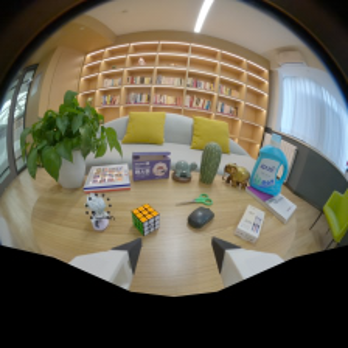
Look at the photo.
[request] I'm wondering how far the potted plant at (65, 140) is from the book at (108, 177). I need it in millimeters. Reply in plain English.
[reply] Straight-line distance, the book at (108, 177) to the potted plant at (65, 140): 239 mm.
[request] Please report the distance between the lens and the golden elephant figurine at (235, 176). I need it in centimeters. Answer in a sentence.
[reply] From where the picture was taken, the golden elephant figurine at (235, 176) is about 57.0 cm away.
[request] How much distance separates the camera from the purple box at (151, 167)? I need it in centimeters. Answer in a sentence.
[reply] The estimated depth of the purple box at (151, 167) from the camera is 55.3 cm.
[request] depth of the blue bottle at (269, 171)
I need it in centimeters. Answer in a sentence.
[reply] The distance between the lens and the blue bottle at (269, 171) is 49.4 cm.
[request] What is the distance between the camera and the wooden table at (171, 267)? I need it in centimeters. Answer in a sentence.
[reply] The range from the camera to the wooden table at (171, 267) is 24.6 cm.
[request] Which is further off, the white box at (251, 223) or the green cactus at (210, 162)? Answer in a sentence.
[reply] When the white box at (251, 223) and the green cactus at (210, 162) are compared by camera distance, the farther is the green cactus.
